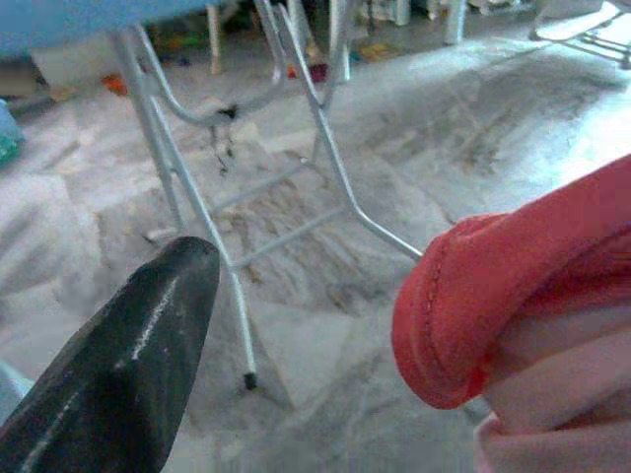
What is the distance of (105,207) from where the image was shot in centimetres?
128.3

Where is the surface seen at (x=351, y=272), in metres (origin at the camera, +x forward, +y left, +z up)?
(0.977, -0.077, -0.093)

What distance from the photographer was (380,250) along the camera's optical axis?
101.3 cm

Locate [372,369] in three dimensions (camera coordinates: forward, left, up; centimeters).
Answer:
(80.6, -10.5, -27.2)

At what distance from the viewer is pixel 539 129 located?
52.57 inches

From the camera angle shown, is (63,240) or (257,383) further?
(63,240)

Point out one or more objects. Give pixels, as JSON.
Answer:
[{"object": "red hem", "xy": [444, 315]}]

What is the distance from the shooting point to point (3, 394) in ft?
1.78

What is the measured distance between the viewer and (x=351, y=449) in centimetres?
70.5

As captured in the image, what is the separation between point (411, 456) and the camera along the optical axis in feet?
2.25

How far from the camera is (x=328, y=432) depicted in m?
0.73

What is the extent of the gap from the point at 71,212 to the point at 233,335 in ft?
2.57

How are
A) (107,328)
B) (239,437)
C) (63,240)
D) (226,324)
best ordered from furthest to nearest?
(63,240), (226,324), (239,437), (107,328)

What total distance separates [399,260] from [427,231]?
0.424 ft

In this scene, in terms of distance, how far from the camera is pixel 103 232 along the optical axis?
3.918 feet

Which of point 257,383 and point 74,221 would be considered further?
point 74,221

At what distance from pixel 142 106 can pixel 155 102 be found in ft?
0.12

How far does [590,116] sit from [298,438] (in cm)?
139.3
